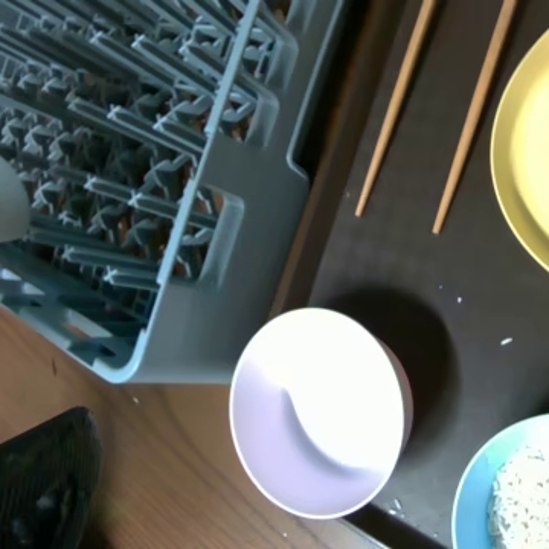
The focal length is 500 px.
compared to the bowl @ x=319, y=391, the black tray @ x=452, y=292 is more to the right in this shot.
The bowl @ x=319, y=391 is the target; the vertical direction the black tray @ x=452, y=292 needs to travel in the image is down.
